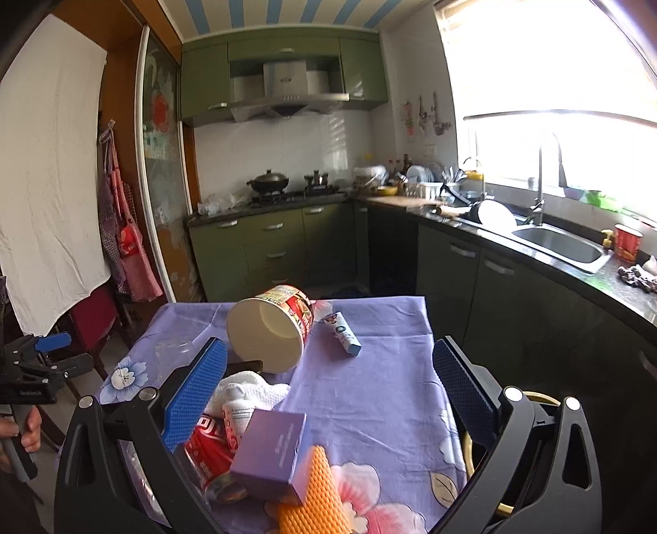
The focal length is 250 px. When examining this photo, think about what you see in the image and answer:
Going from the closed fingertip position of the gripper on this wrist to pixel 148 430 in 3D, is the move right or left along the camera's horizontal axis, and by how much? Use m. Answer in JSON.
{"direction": "left", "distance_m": 0.052}

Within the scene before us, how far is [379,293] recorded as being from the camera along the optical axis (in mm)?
1712

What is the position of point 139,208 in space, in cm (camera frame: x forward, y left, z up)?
(105.1, 99.5, 33.1)

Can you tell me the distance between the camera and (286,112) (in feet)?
5.94

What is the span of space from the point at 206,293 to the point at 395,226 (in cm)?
152.6

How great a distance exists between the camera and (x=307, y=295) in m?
2.09

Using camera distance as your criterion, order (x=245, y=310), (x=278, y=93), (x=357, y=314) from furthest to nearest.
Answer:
(x=278, y=93) > (x=357, y=314) > (x=245, y=310)

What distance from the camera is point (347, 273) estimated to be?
210.5 centimetres

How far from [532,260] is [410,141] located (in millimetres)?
1660

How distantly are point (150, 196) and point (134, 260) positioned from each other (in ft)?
1.19

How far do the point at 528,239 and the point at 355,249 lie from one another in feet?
4.58

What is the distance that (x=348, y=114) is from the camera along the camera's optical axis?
2127 millimetres

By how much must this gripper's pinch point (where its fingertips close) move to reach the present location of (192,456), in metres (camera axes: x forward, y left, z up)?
(0.055, 0.142, -0.159)

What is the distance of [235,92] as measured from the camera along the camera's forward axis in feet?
5.76

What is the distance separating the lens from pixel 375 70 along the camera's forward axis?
1.68 meters

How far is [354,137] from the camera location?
2221mm

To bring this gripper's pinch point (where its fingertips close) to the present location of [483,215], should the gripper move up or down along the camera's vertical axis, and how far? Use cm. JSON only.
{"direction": "up", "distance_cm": 26.5}

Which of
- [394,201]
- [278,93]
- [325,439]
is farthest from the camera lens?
[278,93]

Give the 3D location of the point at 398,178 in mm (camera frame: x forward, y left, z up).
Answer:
(1590, -492, 624)

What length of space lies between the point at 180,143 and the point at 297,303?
1953mm

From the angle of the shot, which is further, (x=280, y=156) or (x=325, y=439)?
(x=280, y=156)

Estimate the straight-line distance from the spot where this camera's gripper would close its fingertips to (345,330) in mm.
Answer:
315

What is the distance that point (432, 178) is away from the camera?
1556mm

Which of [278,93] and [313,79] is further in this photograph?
[313,79]

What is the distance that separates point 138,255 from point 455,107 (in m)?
2.09

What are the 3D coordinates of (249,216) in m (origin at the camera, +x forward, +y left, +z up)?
(1.768, 0.563, 0.400)

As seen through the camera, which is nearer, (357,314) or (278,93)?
(357,314)
